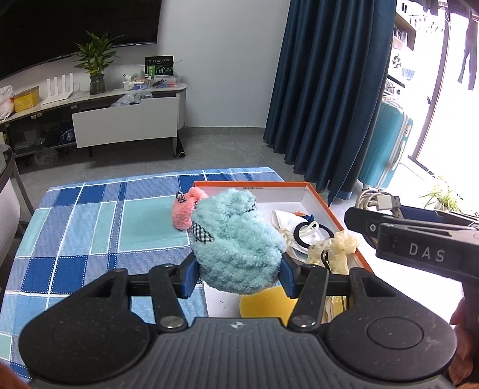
The fluffy light-blue plush near (236, 239) vs the blue checked tablecloth near (90, 227), which is nearer the lens? Reply in plain English.
The nearer one is the fluffy light-blue plush.

What's the minimum gripper opening that fits around the fluffy light-blue plush near (236, 239)? Round it. Reply in plain English.
Something like 5 centimeters.

